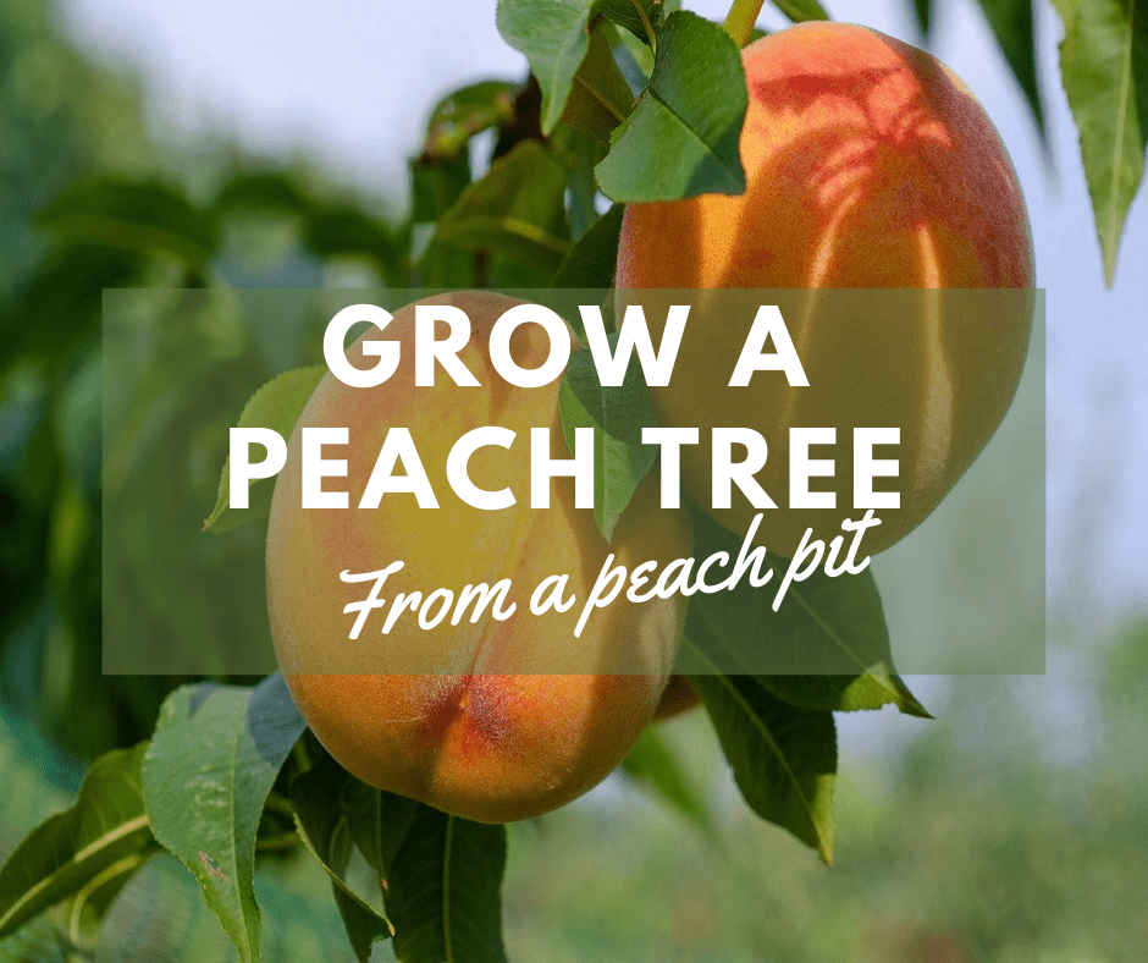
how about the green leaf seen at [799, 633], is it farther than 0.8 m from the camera Nope.
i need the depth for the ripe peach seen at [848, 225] Estimated at 26.4 cm.
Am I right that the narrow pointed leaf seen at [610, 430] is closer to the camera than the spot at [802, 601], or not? Yep.
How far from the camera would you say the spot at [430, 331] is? The camera is 29.6 cm from the spot at [430, 331].
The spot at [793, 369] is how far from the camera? 27.1 cm.
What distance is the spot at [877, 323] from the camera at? About 26.8 cm from the camera.
